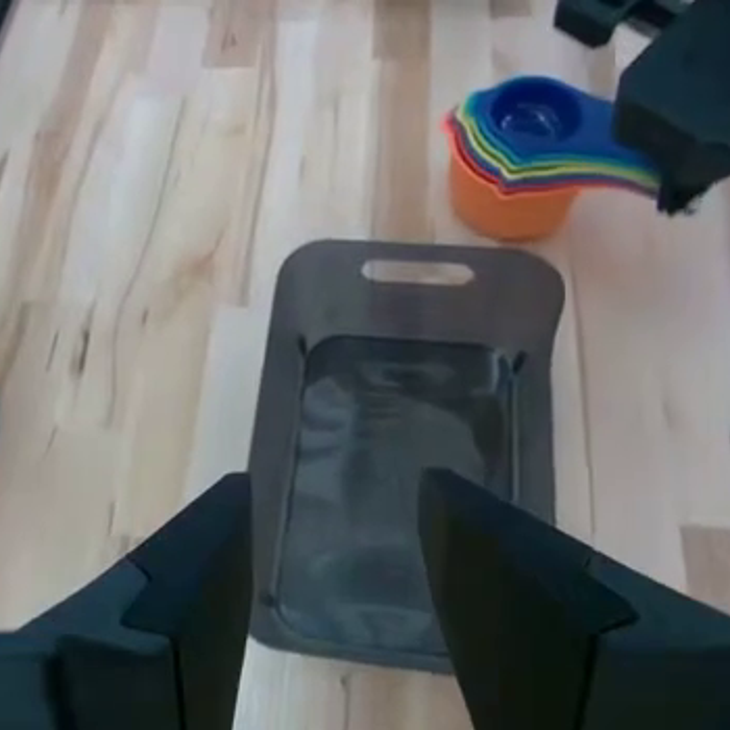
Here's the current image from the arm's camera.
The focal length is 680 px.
The left/right gap between the gripper fingers and the measuring cups @ (528, 157) measures 0.134 m to the right.
Looking through the camera, the measuring cups @ (528, 157) is about 0.379 m away.
